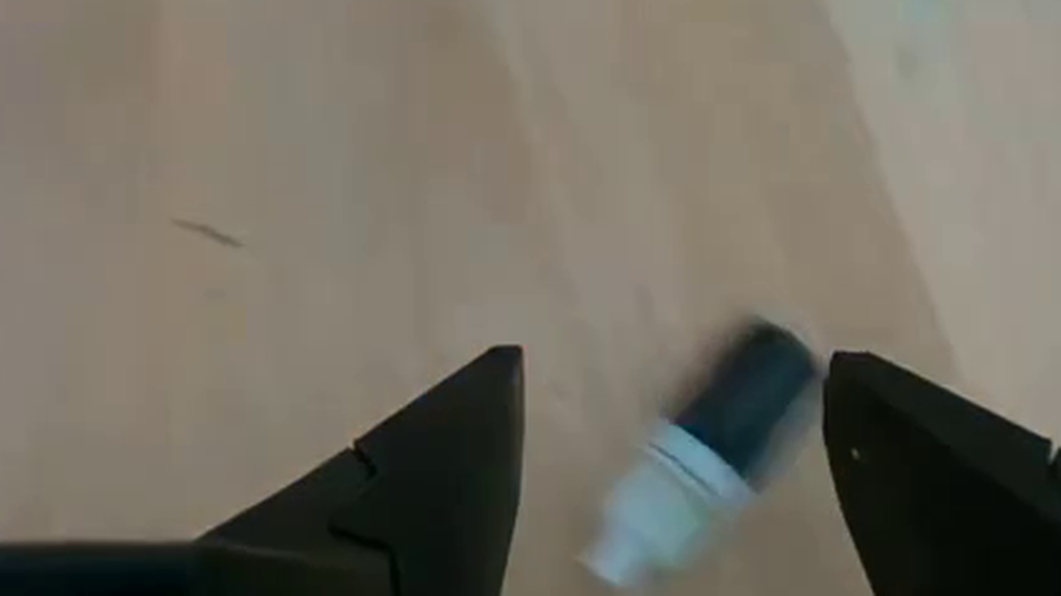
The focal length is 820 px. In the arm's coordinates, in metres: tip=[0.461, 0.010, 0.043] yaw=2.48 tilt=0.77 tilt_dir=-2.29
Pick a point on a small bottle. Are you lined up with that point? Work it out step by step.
Small bottle: pixel (715, 448)
Spot straight below the gripper: (640, 426)
Offset right in the picture ≈ 0.012 m
Offset up in the picture ≈ -0.004 m
Picture right, in the arm's axes = (cos(yaw), sin(yaw)) = (cos(2.48), sin(2.48)) = (-0.789, 0.614)
Picture up, in the arm's axes = (-sin(yaw), cos(yaw)) = (-0.614, -0.789)
Move = offset right × picture right + offset up × picture up = 0.012 × (-0.789, 0.614) + (-0.004) × (-0.614, -0.789) = (-0.007, 0.011) m
Target = tip + move = (0.461, 0.010) + (-0.007, 0.011) = (0.454, 0.021) m
Length of the move = √((-0.007)² + 0.011²) = 0.013 m
Lined up (within 0.02 m)? 0.013 < 0.02, so yes
